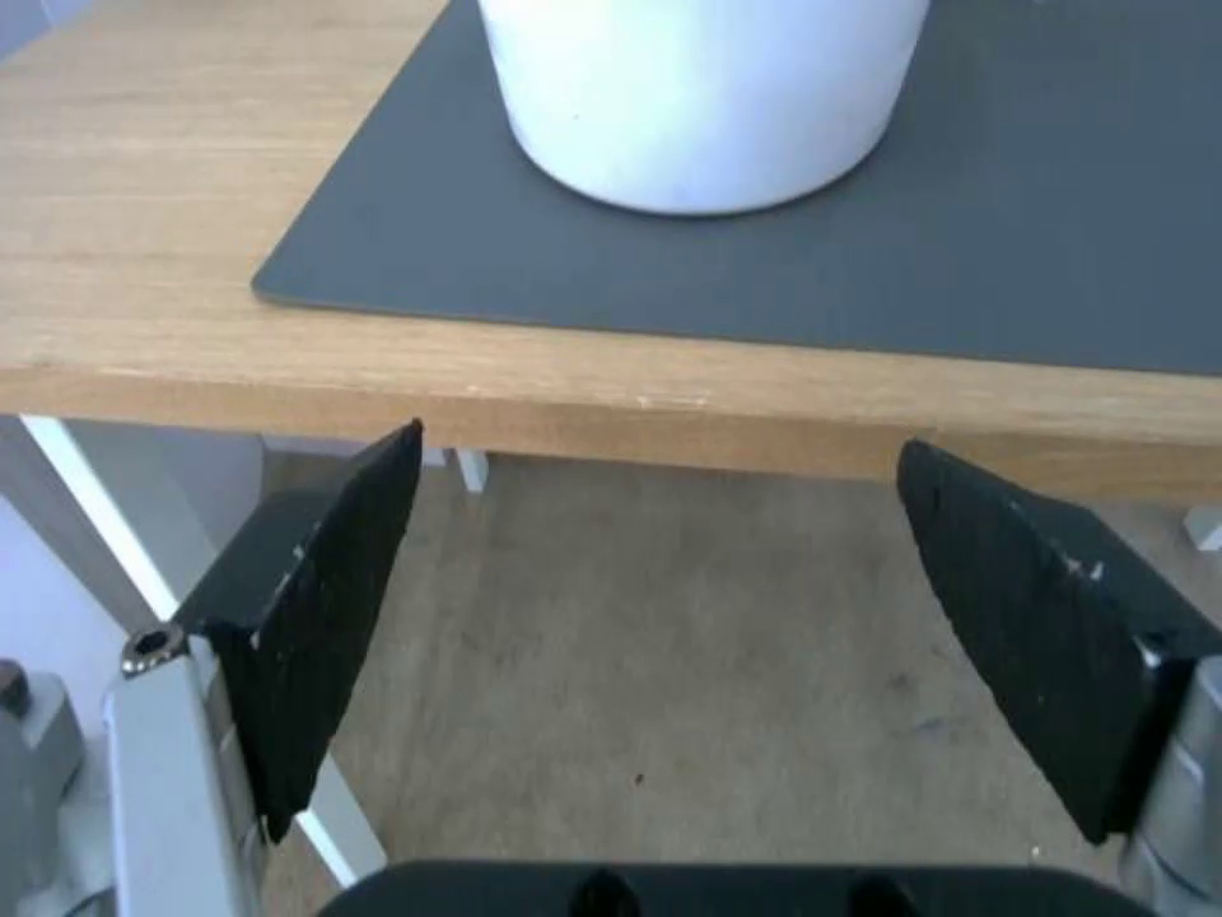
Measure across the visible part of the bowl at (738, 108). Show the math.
Real size: about 16.5 cm
Endpoints: (505, 108), (894, 108)
Apparent size = 894 - 505 = 389 px
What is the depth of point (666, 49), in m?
0.206
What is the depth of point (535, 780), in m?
0.903
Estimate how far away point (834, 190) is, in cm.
26.2
